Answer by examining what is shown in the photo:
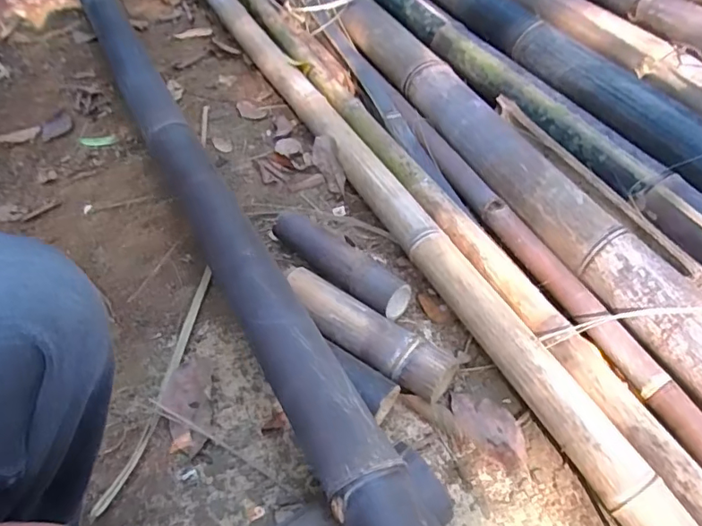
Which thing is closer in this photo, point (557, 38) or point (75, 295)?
point (75, 295)

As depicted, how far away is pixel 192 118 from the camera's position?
1.05 metres

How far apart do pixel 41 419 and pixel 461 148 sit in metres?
0.77

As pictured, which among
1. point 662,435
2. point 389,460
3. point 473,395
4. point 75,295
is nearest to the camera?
point 75,295

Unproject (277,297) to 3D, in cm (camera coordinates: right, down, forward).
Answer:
(-8.2, 3.8, 58.2)

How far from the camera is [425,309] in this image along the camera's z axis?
75.8cm

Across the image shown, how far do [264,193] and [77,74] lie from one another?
600 mm

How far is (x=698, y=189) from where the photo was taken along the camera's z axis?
2.511 feet

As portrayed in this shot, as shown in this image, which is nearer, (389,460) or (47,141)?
(389,460)

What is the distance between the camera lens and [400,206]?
793mm

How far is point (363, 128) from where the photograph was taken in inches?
35.93

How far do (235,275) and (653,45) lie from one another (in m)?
0.91

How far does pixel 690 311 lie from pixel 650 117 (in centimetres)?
35.2

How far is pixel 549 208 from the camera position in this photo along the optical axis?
76.2cm

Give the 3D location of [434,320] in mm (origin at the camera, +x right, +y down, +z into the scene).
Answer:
(119, 82, 749)

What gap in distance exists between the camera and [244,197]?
0.90 meters

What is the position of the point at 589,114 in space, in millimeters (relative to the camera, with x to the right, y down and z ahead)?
(407, -254, 900)

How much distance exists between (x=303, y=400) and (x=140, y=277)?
0.40 metres

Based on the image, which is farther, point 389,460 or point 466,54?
point 466,54

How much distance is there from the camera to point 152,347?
711 millimetres

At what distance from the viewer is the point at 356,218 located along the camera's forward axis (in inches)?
34.19

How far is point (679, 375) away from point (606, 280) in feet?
0.46

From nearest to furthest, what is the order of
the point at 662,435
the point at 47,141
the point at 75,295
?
the point at 75,295, the point at 662,435, the point at 47,141
